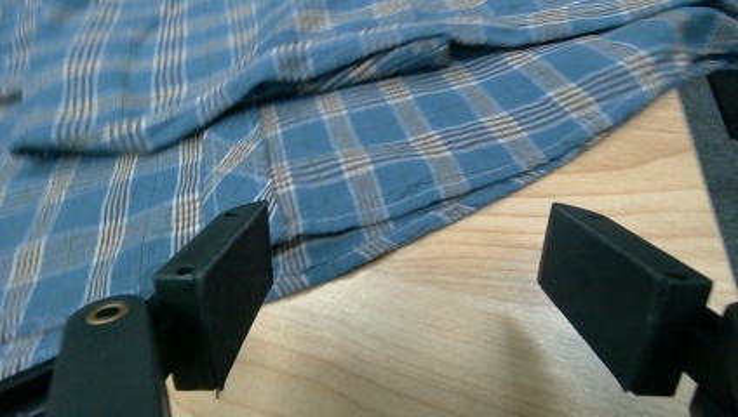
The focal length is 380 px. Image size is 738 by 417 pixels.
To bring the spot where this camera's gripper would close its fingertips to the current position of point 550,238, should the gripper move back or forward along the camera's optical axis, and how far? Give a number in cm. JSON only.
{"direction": "back", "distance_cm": 2.1}

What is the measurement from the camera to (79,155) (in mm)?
193

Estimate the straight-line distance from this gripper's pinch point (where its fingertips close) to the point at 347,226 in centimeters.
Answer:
3.1

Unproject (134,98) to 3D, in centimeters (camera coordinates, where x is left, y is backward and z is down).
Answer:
(12.0, -19.3, -5.7)

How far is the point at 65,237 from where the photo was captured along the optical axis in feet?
0.519

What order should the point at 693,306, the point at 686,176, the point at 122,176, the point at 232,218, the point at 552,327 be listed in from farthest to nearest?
the point at 122,176 > the point at 686,176 > the point at 552,327 > the point at 232,218 > the point at 693,306

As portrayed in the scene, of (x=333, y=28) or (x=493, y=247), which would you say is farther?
(x=333, y=28)

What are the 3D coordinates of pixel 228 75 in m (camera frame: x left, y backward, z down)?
(0.070, -0.189, -0.067)

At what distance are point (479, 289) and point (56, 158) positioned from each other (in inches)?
8.55

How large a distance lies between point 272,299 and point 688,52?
22.3 centimetres

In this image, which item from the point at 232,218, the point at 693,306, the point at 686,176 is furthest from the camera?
the point at 686,176

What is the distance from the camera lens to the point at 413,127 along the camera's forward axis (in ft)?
0.558

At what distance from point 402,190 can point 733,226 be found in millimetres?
1044

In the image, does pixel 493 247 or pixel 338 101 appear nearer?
pixel 493 247

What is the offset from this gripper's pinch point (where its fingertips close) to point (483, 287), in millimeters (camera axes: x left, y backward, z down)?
(-28, -8, 19)

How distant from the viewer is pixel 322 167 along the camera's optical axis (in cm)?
15.8

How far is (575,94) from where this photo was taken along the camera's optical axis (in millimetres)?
164

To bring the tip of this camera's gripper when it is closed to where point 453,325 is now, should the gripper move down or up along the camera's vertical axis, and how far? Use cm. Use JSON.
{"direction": "down", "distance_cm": 2.9}

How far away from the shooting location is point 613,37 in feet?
0.597

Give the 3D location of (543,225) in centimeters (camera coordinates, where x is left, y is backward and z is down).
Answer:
(-6.2, -13.3, 0.6)

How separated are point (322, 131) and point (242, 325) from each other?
113mm

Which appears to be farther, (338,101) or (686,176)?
(338,101)

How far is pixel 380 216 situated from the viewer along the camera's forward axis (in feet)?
0.461

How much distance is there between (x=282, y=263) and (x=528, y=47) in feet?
0.533

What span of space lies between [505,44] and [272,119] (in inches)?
4.86

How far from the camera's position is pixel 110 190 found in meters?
0.173

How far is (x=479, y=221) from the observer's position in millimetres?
137
